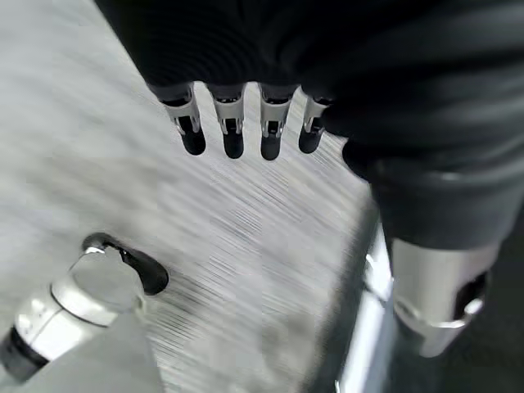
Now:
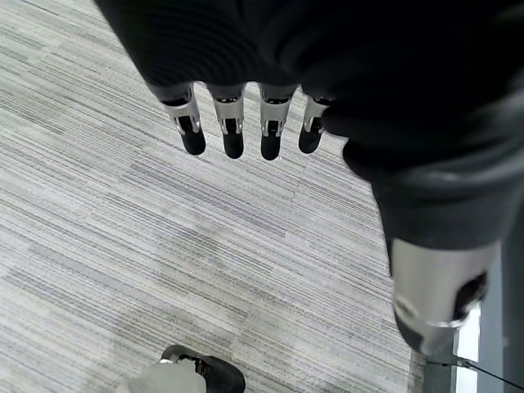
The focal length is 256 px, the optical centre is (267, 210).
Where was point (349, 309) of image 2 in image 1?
[278, 229]
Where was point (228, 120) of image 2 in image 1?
on the gripper
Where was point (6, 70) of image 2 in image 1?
out of view
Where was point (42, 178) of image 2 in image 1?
out of view
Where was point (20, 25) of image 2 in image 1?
out of view
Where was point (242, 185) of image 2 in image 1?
hidden
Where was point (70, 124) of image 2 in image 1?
out of view
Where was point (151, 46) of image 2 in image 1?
on the gripper
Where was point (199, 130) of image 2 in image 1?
on the gripper
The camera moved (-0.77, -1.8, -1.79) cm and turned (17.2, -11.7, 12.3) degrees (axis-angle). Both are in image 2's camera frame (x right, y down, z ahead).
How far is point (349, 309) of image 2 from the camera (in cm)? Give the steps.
In image 1: (278, 229)
Lens distortion: small
Without the rotation = (278, 229) rotated by (-17.2, 11.7, -12.3) degrees = (347, 303)
Disparity in y = 303 − 309 = -6 px, too small to triangulate
Depth ≈ 64.1 cm
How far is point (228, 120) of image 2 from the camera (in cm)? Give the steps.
In image 1: it moves with the camera, so can't triangulate
Depth ≈ 17.0 cm
